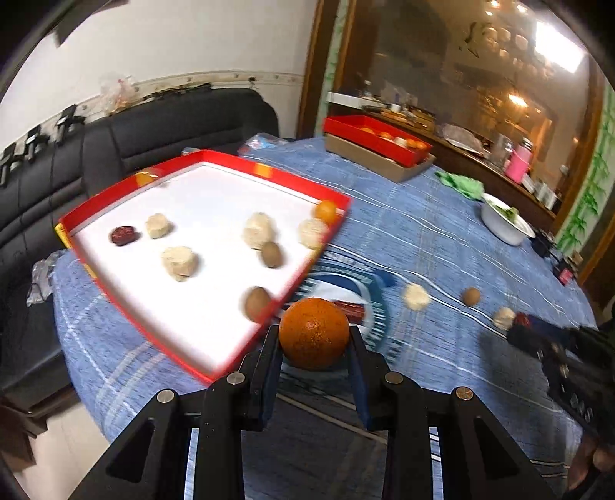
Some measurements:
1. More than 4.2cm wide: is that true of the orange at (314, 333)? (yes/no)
No
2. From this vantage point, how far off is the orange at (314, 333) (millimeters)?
About 99mm
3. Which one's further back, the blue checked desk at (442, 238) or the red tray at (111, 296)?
The blue checked desk
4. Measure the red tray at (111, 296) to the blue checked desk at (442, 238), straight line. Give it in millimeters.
About 398mm
